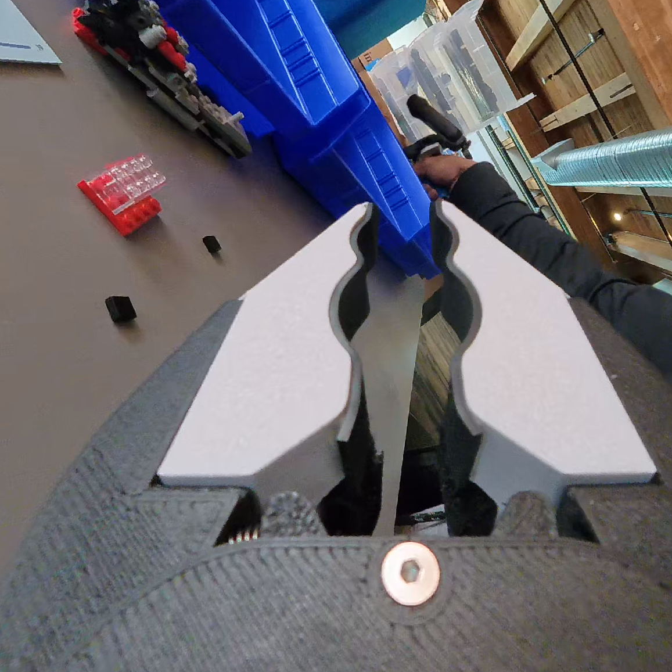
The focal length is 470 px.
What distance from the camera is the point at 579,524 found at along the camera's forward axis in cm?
6.1

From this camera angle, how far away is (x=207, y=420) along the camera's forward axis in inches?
3.09

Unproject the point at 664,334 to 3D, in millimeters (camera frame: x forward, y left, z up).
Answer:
(438, -339, 1)

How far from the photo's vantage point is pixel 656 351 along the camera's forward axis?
0.436m

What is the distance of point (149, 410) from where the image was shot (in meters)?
0.081

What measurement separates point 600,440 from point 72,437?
12.8 cm

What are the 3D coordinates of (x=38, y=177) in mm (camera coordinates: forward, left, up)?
(168, 97, 55)

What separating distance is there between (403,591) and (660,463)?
0.039 meters

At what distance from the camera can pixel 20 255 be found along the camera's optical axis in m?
0.150

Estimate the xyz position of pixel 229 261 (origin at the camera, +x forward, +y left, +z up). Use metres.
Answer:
(0.257, 0.053, 0.042)

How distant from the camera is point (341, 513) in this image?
9.03 inches

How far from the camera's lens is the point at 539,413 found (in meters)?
0.071

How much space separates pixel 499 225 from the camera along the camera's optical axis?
0.641 metres

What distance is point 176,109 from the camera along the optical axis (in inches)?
10.63

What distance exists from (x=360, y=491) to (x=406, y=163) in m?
0.467
